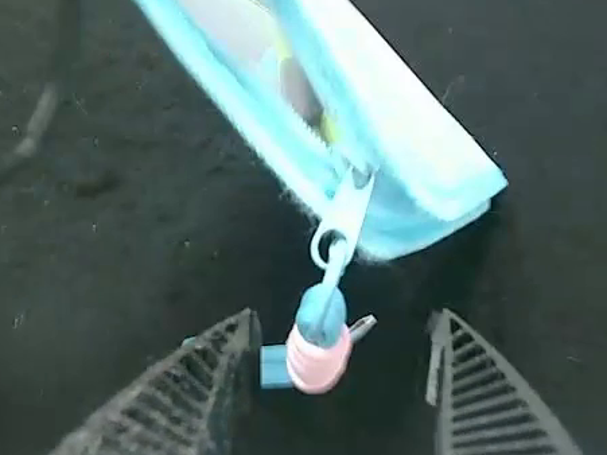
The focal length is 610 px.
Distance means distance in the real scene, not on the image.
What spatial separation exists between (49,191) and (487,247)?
0.21 m

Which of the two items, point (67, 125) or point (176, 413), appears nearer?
point (176, 413)

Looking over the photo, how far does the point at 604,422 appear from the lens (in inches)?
10.38

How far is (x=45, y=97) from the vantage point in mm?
307

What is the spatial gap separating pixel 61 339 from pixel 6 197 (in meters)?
0.07

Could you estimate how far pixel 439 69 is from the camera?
366 mm

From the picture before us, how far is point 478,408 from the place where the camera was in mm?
105

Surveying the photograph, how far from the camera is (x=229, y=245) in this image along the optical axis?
27.7 centimetres

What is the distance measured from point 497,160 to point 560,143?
45mm

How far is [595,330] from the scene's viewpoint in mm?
287

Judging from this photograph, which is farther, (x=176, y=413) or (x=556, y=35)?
(x=556, y=35)

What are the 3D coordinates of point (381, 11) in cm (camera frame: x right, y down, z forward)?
(4.9, -13.5, 38.6)

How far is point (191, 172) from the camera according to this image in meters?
0.29

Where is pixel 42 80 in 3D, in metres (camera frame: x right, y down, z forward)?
(-0.132, -0.075, 0.312)

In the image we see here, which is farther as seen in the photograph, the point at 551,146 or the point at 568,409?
the point at 551,146

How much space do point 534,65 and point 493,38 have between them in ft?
0.10

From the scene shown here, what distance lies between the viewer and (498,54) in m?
0.38
